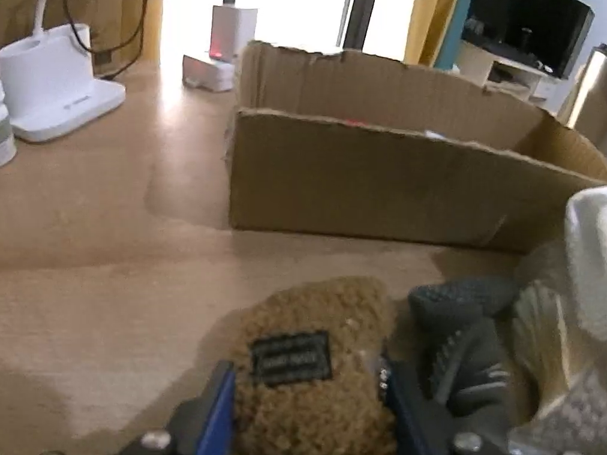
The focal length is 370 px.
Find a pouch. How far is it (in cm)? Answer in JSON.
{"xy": [312, 371], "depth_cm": 10.4}
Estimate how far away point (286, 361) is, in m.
0.107
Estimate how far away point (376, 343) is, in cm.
11.3
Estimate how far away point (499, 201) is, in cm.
16.8
